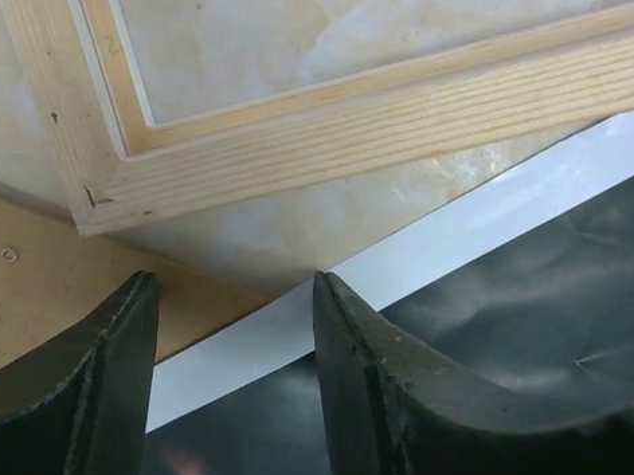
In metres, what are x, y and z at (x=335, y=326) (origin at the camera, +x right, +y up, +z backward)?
(0.003, -0.018, -0.121)

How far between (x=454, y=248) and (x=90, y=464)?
0.325ft

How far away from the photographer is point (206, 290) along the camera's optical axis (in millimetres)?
152

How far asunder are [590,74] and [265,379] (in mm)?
105

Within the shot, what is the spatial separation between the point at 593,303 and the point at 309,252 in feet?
0.23

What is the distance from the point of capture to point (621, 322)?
155 millimetres

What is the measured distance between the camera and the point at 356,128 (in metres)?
0.12

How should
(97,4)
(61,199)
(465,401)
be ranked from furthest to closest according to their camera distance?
(61,199), (97,4), (465,401)

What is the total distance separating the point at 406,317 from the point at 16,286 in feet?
0.35

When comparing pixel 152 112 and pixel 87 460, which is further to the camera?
pixel 152 112

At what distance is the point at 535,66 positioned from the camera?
0.397ft

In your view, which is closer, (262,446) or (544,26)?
(544,26)

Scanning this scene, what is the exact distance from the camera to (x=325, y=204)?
147 mm

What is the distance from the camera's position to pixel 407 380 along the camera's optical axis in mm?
85

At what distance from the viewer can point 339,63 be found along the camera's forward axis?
0.14 m

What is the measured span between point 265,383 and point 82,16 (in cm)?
10.3

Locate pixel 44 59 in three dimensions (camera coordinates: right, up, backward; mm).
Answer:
(-58, 38, -116)

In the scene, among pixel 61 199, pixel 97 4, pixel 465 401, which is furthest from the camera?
pixel 61 199

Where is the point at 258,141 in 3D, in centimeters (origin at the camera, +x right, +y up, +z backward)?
(-1.3, 2.1, -12.5)

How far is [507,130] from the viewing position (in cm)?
12.3

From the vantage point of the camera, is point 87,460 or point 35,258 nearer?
point 87,460

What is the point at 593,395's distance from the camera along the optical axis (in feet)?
0.53

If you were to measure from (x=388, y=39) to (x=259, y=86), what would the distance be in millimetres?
32
